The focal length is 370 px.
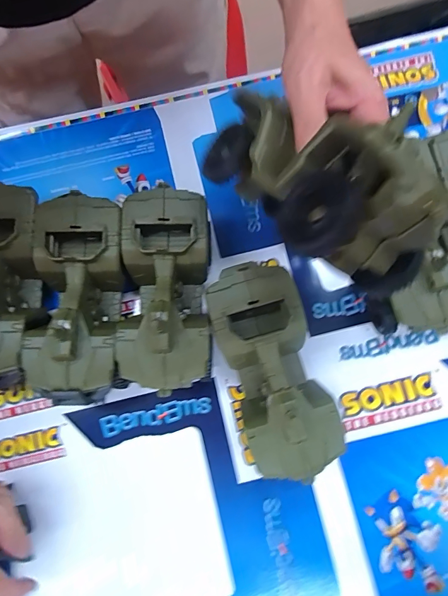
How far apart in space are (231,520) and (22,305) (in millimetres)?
286

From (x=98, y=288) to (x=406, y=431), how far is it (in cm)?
33.1

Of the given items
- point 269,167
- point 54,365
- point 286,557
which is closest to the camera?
point 269,167

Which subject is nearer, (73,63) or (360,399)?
(360,399)

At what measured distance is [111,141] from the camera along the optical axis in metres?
0.424

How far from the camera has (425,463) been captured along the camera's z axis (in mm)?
357

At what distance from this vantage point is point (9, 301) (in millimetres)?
345

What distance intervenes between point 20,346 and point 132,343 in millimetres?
95

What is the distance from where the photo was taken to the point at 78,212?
336 mm

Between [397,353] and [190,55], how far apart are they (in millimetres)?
448

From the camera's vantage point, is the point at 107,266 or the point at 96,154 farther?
the point at 96,154

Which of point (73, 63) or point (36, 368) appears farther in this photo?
point (73, 63)

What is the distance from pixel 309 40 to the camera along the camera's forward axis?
0.229 metres

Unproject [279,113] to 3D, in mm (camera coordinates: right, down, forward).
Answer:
(36, -121, 244)

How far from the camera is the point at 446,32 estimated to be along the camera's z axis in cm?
42.9

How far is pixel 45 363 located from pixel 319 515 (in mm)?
285

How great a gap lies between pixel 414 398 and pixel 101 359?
299 millimetres

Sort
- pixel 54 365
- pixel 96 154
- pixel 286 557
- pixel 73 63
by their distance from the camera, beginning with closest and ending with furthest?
pixel 54 365 → pixel 286 557 → pixel 96 154 → pixel 73 63

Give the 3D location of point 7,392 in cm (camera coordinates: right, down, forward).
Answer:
(-21.6, 9.5, 37.3)

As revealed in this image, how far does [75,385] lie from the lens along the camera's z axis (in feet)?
1.018

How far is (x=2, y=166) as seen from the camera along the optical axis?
41.8 centimetres

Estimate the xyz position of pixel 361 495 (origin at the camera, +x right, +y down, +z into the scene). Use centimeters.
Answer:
(13.0, 18.7, 35.3)

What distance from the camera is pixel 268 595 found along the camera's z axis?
337 mm
